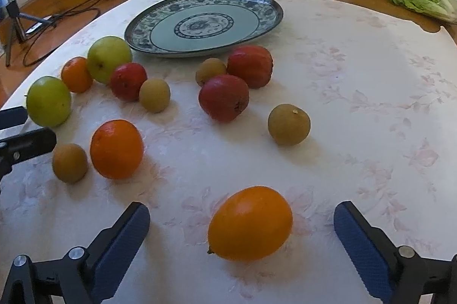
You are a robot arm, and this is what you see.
Input: how wide would u say the oval orange fruit at (250, 228) is
Measure in centimetres. Just the number.
Output: 3.5
Input: Estimate how far from the lens the oval orange fruit at (250, 228) is. Measure in centimetres. Just the number.
Output: 8.8
